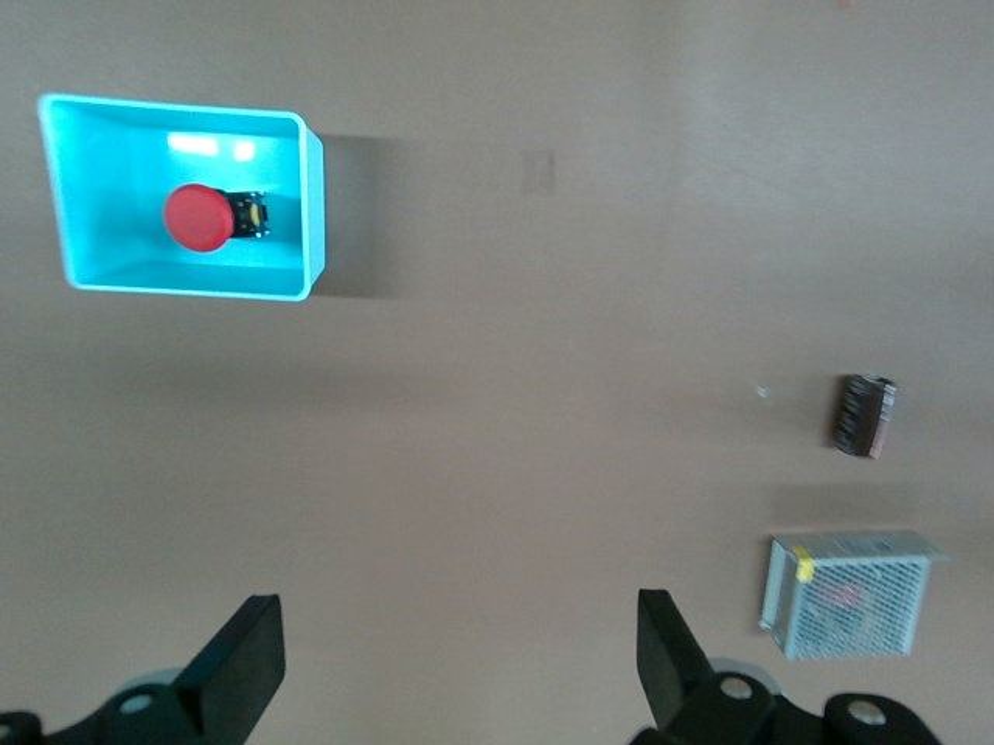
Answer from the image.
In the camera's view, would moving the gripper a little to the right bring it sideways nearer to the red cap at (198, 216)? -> no
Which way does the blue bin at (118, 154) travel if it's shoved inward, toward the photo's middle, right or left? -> right
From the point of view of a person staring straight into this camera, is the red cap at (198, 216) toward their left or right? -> right
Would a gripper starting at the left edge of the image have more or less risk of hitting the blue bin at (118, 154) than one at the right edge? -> more
